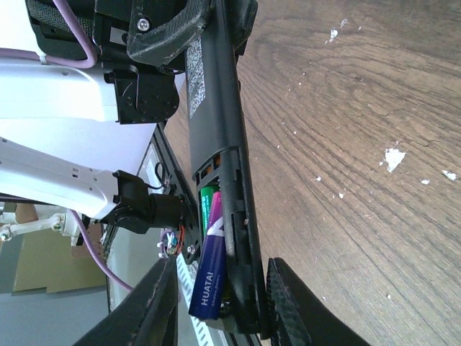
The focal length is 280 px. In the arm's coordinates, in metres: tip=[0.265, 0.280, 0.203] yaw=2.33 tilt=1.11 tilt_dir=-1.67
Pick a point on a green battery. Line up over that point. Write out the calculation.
Green battery: at (207, 192)
Spot straight below the gripper: (233, 274)
Gap right in the image ~ -0.015 m
Gap up in the image ~ 0.031 m
Image right, in the arm's axes = (cos(yaw), sin(yaw)) = (cos(2.33), sin(2.33)) = (-0.688, 0.725)
Image up, in the arm's axes = (-sin(yaw), cos(yaw)) = (-0.725, -0.688)
Move = gap right * image right + gap up * image up = -0.015 * (-0.688, 0.725) + 0.031 * (-0.725, -0.688) = (-0.012, -0.032) m
Goal = tip + move = (0.265, 0.280) + (-0.012, -0.032) = (0.253, 0.248) m
Distance to move = sqrt((-0.012)**2 + (-0.032)**2) = 0.034 m
Lined up to begin with (within 0.02 m)? 0.034 >= 0.02, so no
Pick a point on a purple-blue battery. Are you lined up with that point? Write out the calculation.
Purple-blue battery: at (207, 295)
Spot straight below the gripper: (233, 274)
Gap right in the image ~ -0.003 m
Gap up in the image ~ -0.006 m
Image right, in the arm's axes = (cos(yaw), sin(yaw)) = (cos(2.33), sin(2.33)) = (-0.688, 0.725)
Image up, in the arm's axes = (-sin(yaw), cos(yaw)) = (-0.725, -0.688)
Move = gap right * image right + gap up * image up = -0.003 * (-0.688, 0.725) + (-0.006) * (-0.725, -0.688) = (0.006, 0.002) m
Goal = tip + move = (0.265, 0.280) + (0.006, 0.002) = (0.271, 0.282) m
Distance to move = sqrt(0.006**2 + 0.002**2) = 0.006 m
Lined up (within 0.02 m)? 0.006 < 0.02, so yes
